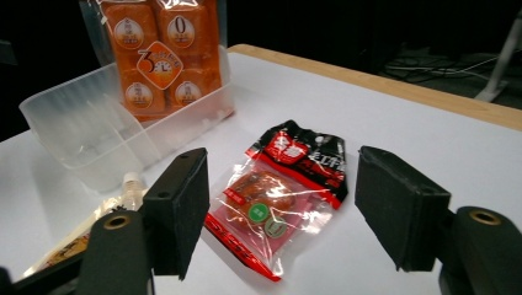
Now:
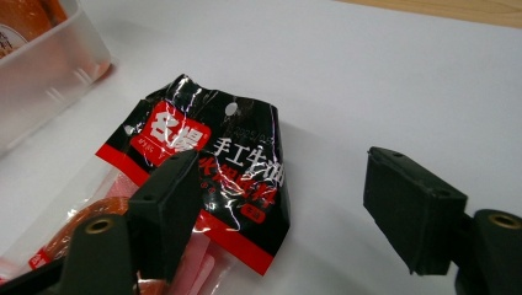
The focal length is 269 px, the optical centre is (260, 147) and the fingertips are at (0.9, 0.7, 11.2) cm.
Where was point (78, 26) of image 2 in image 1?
[227, 89]
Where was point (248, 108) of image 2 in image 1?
[328, 139]
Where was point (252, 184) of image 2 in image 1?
[332, 172]
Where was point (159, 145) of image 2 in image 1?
[280, 152]
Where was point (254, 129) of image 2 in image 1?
[332, 149]
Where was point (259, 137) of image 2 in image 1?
[334, 152]
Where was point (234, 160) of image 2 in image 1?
[322, 162]
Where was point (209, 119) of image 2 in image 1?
[307, 142]
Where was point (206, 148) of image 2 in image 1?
[305, 155]
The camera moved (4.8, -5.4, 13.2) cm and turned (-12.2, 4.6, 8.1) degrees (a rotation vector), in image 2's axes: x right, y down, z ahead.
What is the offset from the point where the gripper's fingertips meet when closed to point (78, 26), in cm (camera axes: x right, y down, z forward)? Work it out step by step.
In image 1: (227, 89)
Lens distortion: small
Without the rotation = (227, 89) rotated by (12.2, -4.6, -8.1) degrees = (189, 31)
Disparity in x = 189 - 78 = 111 px
Pixels from centre = 189 - 260 = -71 px
Depth = (focal length · move right - pixels from centre · move ahead) / disparity = (269 · 4.8 - (-71) · 13.2) / 111 = (1291.2 - (-937.2)) / 111 = 2228.4 / 111 = 20.1 cm
Right of the camera ≈ -13.8 cm
Down from the camera ≈ -9.2 cm
Offset = (right, down, depth) - fingertips = (-13.8, -9.2, 20.1) - (0.9, 0.7, 11.2) = (-14.7, -9.9, 8.9) cm
Between the fingers? no
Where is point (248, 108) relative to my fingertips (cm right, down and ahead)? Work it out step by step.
In image 1: (328, 139)
Lens distortion: small
Without the rotation = (328, 139) rotated by (12.2, -4.6, -8.1) degrees = (301, 73)
Disparity in x = 301 - 248 = 53 px
Pixels from centre = 301 - 260 = 41 px
Depth = (focal length · move right - pixels from centre · move ahead) / disparity = (269 · 4.8 - 41 · 13.2) / 53 = (1291.2 - 541.2) / 53 = 750 / 53 = 14.2 cm
Right of the camera = (x - centre x) · depth / focal length = (248 - 260) · 14.2 / 269 = -0.6 cm
Down from the camera = (y - centre y) · depth / focal length = (108 - 147) · 14.2 / 269 = -2.1 cm
Offset = (right, down, depth) - fingertips = (-0.6, -2.1, 14.2) - (0.9, 0.7, 11.2) = (-1.5, -2.8, 3.0) cm
Between the fingers? no
